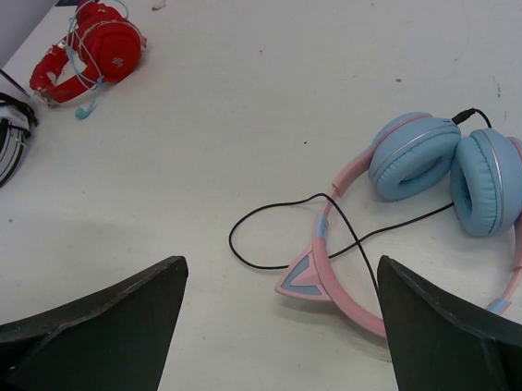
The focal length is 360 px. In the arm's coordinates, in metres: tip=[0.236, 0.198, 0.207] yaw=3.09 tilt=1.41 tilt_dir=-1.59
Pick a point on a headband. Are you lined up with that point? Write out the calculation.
Headband: at (321, 266)
Where the gripper would land, going straight down: (340, 355)
Offset right in the image ≈ -0.008 m
Offset up in the image ≈ 0.069 m
Image right, in the arm's axes = (cos(yaw), sin(yaw)) = (cos(3.09), sin(3.09)) = (-0.999, 0.052)
Image up, in the arm's axes = (-sin(yaw), cos(yaw)) = (-0.052, -0.999)
Move = offset right · image right + offset up · image up = -0.008 · (-0.999, 0.052) + 0.069 · (-0.052, -0.999) = (0.004, -0.069) m
Goal = tip + move = (0.236, 0.198) + (0.004, -0.069) = (0.240, 0.129) m
Length of the move = √(0.004² + (-0.069)²) = 0.069 m
Lined up (within 0.02 m)? 0.069 ≥ 0.02, so no
